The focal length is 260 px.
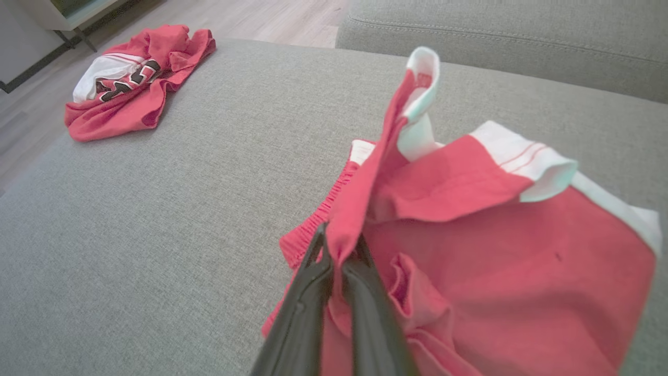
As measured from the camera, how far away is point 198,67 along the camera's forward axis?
343 millimetres

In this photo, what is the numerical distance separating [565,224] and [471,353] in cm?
9.5

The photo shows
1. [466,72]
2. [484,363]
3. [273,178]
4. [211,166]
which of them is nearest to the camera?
[484,363]

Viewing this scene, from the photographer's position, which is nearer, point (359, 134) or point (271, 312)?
point (271, 312)

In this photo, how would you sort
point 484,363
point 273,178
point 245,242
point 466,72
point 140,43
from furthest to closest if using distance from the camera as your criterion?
point 140,43 > point 466,72 > point 273,178 > point 245,242 > point 484,363

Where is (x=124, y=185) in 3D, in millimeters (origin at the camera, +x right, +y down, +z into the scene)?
(-196, -22, 237)

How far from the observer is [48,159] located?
30.7 centimetres

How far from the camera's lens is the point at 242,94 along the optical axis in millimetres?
277

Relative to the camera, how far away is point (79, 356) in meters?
0.17

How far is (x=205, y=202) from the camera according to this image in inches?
8.09

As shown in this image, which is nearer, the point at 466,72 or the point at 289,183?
the point at 289,183

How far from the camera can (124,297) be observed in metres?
0.18

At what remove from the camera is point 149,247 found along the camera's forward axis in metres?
0.20

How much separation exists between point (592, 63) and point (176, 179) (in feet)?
1.63

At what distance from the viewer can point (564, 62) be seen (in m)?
0.32

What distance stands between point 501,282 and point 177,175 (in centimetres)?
25.6

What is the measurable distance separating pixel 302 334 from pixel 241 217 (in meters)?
0.14

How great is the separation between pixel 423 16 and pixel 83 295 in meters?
0.52

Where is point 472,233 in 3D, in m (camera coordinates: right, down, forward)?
(0.078, 0.014, 0.145)

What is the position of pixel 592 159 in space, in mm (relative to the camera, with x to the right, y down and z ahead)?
(176, -34, 168)

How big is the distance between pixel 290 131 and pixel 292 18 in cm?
129.8

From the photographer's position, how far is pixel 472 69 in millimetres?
252

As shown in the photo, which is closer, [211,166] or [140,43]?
[211,166]
